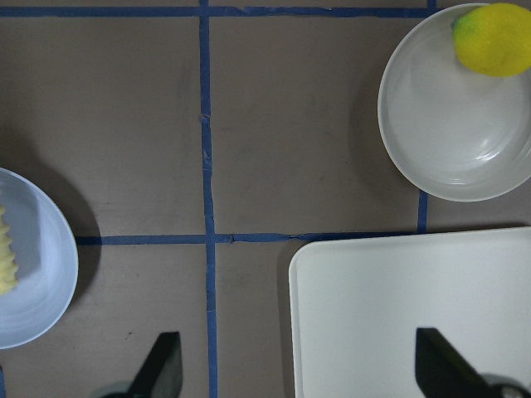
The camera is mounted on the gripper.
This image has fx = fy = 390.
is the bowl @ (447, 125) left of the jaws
no
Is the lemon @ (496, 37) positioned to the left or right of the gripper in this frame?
right
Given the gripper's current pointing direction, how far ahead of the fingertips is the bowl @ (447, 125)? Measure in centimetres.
approx. 27.3 centimetres
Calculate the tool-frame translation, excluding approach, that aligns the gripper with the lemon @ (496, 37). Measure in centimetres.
right: 19.8 centimetres and up: 18.4 centimetres
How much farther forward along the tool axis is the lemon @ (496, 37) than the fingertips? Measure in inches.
approx. 8.4 inches
